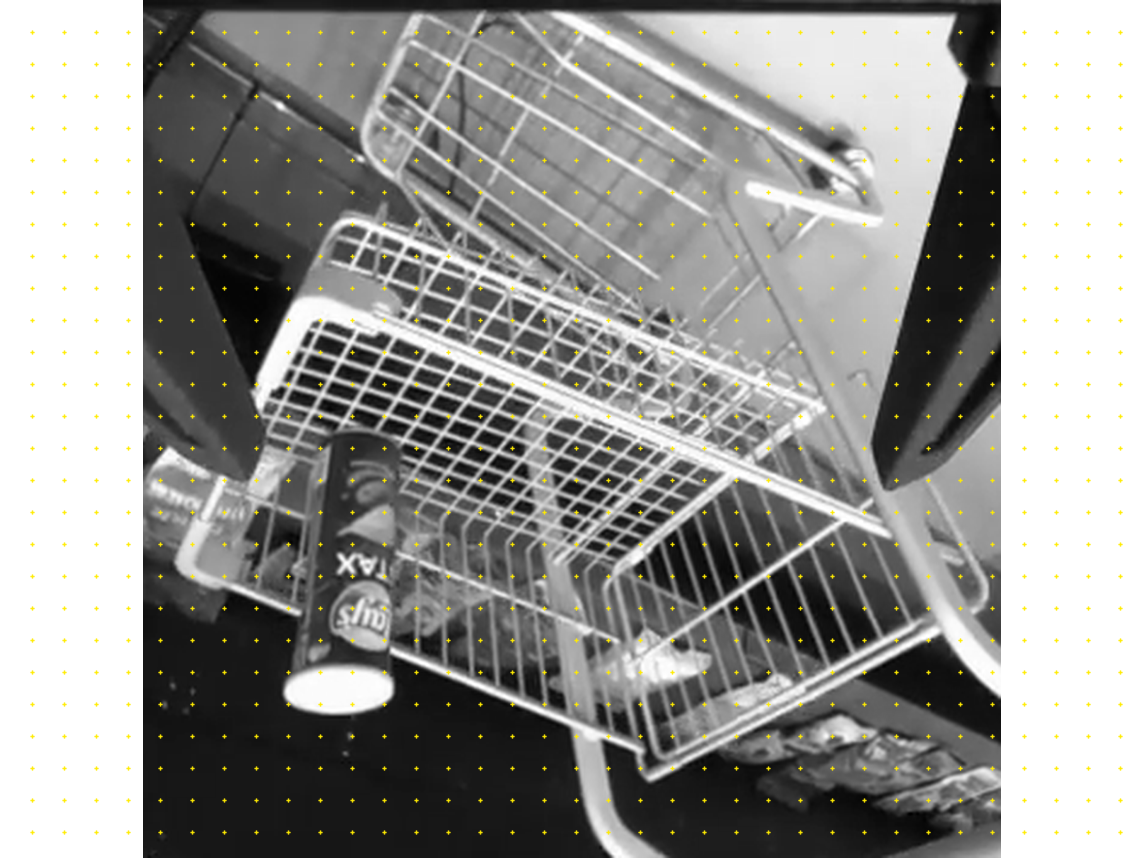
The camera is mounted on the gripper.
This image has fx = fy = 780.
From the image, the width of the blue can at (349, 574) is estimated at 5.8 cm.
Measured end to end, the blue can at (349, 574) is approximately 21.2 cm.
